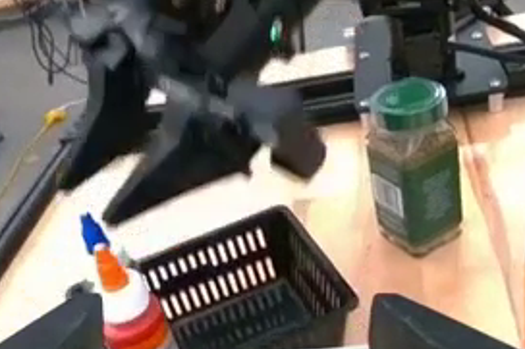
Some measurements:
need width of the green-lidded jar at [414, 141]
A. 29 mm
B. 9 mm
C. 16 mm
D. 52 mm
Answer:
D. 52 mm
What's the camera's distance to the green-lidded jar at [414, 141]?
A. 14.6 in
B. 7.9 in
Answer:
A. 14.6 in
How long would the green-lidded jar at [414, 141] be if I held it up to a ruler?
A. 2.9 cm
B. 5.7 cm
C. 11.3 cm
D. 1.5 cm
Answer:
C. 11.3 cm
